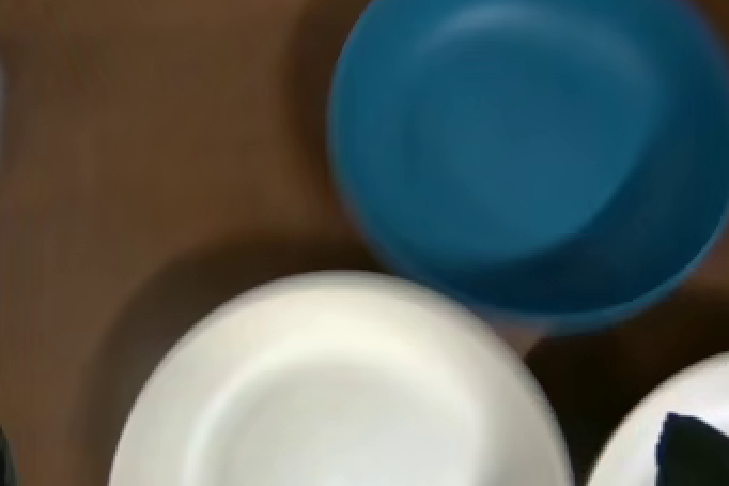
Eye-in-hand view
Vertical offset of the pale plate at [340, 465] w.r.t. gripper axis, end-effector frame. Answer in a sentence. The pale plate at [340, 465] is 18.9 cm down.
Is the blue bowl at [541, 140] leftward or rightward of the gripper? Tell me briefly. Should be right.
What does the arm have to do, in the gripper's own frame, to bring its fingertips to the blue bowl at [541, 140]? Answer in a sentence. You'd move 12.2 cm to the right, 5.6 cm down and 29.5 cm forward.
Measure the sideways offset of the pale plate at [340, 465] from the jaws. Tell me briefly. 1.0 cm to the right or so.
